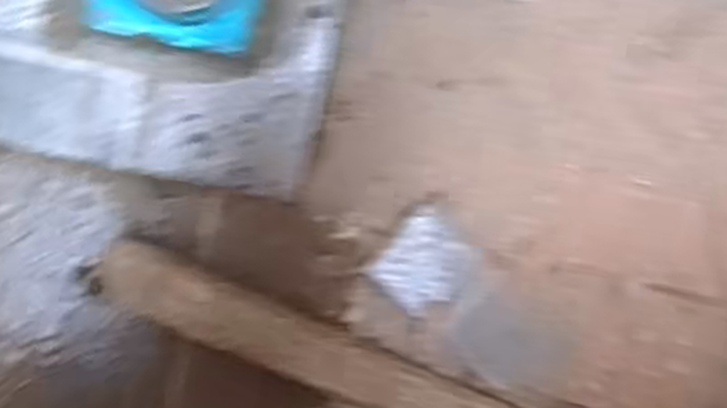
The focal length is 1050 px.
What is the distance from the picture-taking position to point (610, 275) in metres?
0.630

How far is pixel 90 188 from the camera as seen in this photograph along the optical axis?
0.599 meters

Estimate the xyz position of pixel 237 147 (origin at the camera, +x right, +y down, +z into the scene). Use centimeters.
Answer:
(-7.3, -3.3, 60.5)

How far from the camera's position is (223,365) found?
2.011 feet

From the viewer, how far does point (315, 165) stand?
609mm

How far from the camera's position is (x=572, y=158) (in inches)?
24.50

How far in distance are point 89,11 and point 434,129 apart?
210 millimetres

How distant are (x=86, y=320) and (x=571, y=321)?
28.3cm

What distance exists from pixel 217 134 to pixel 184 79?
0.037m

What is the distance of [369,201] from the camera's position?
24.22 inches

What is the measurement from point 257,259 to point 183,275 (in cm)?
6.1

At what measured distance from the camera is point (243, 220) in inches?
23.89

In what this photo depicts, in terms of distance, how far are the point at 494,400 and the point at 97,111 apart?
0.936ft

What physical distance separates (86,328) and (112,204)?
7.3cm

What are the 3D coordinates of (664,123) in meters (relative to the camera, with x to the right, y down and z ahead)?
(0.177, -0.047, 0.623)

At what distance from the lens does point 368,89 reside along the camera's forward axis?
61.0 cm

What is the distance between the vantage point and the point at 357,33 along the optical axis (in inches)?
23.91

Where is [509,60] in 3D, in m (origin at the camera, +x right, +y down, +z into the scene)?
(0.085, -0.084, 0.615)
